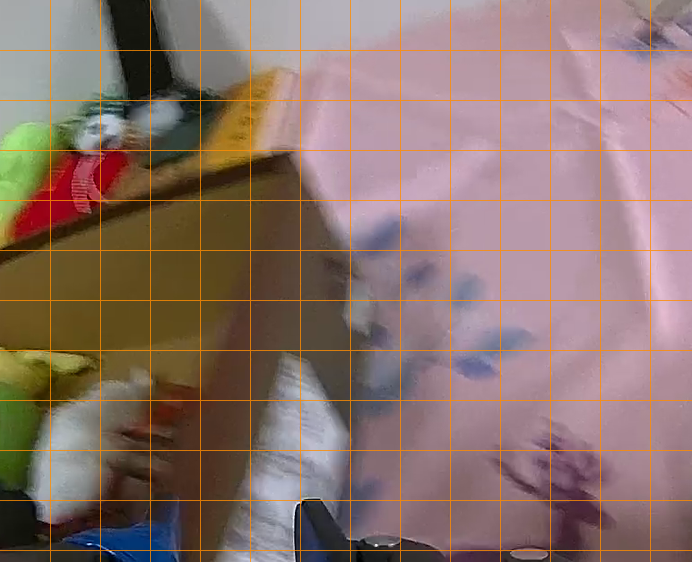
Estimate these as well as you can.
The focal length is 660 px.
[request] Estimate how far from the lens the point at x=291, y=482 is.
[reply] Around 24.6 centimeters.
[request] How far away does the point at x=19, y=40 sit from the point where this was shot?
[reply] 67.1 centimeters from the camera.
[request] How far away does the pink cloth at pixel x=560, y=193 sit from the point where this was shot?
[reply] 38.5 centimeters, roughly.
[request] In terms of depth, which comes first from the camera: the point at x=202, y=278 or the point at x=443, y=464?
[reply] The point at x=443, y=464 is nearer the lens.
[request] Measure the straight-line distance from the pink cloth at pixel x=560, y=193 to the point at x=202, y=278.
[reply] Approximately 21.7 centimeters.
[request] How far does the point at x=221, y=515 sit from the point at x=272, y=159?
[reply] ~17.9 centimeters
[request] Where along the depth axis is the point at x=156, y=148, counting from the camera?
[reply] It's 65.9 centimeters away.
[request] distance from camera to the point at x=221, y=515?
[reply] It's roughly 20.2 centimeters from the lens.
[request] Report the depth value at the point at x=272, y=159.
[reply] 32.1 centimeters from the camera.
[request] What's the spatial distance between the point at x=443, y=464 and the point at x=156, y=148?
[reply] Looks like 49.2 centimeters.
